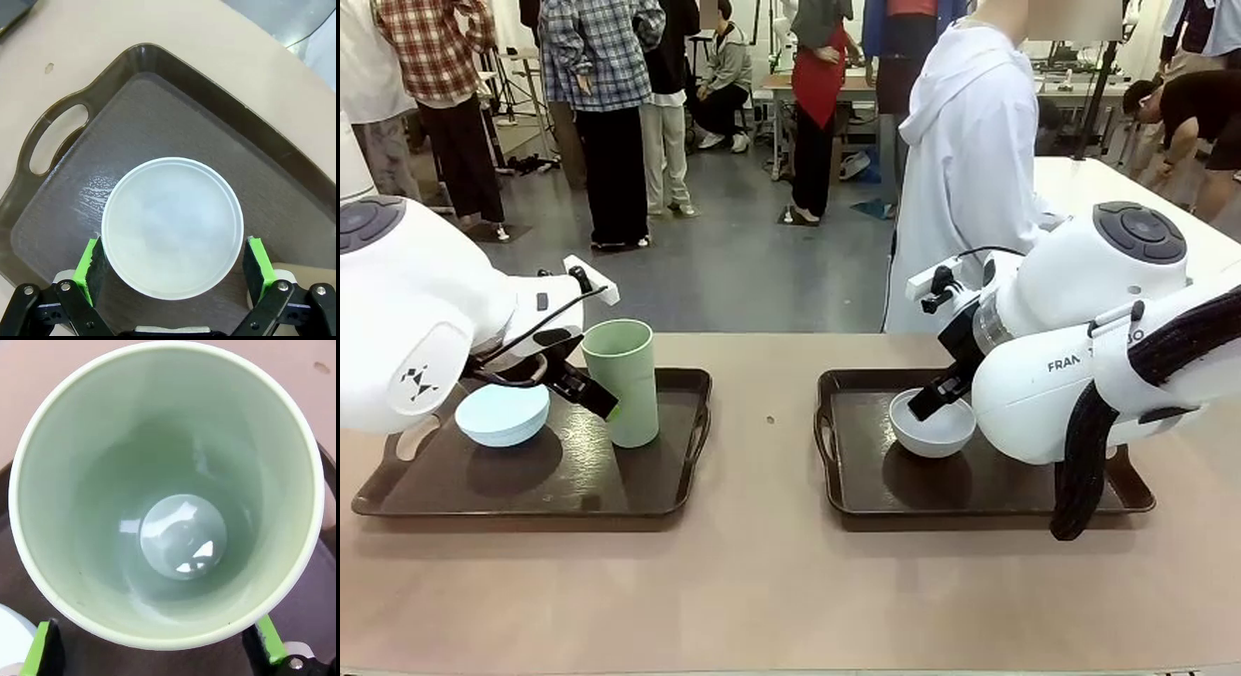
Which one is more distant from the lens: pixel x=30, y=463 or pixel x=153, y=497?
Pixel x=153, y=497
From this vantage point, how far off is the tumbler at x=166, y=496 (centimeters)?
18.7 centimeters
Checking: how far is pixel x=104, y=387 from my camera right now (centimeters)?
9.8 centimeters
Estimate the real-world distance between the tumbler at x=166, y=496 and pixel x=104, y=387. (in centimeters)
9.6 centimeters
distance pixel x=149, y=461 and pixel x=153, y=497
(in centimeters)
3.6 centimeters
